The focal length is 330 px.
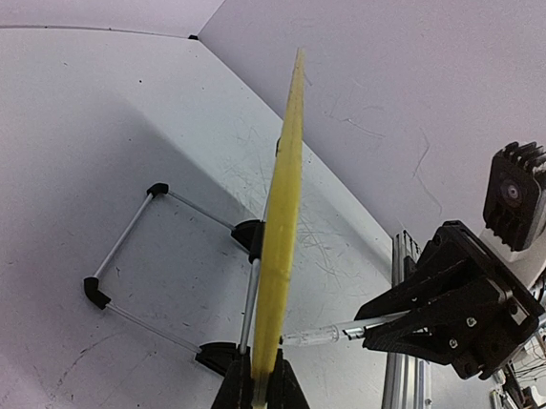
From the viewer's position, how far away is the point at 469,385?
54.5 cm

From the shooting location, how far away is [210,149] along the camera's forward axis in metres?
0.450

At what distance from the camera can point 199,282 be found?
28.8 cm

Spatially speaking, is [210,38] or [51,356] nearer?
[51,356]

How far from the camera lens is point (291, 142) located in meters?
0.081

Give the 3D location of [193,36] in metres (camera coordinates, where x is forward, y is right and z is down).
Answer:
(0.777, -0.212, -0.453)

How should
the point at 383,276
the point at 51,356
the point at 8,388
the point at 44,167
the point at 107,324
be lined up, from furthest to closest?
the point at 383,276
the point at 44,167
the point at 107,324
the point at 51,356
the point at 8,388

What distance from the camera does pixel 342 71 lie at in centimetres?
71.0

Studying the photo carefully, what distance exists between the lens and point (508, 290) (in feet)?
0.492

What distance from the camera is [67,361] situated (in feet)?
0.534

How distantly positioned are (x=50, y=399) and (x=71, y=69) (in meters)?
0.381

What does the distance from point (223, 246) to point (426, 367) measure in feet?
1.258

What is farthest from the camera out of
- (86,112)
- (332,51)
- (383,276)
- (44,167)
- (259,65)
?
(259,65)

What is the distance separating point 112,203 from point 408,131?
2.150 ft

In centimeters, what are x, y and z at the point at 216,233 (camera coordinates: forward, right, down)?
(34.6, -6.1, 3.1)

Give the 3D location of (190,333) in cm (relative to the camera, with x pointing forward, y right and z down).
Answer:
(24.5, -6.7, 10.5)

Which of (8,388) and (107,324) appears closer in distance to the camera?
(8,388)

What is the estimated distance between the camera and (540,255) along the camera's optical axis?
147 mm

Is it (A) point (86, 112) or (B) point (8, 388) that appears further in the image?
(A) point (86, 112)

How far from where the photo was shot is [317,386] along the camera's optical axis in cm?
29.7

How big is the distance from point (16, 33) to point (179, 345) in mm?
446

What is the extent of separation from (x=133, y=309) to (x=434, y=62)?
74.7cm

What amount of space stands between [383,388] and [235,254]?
0.266 meters
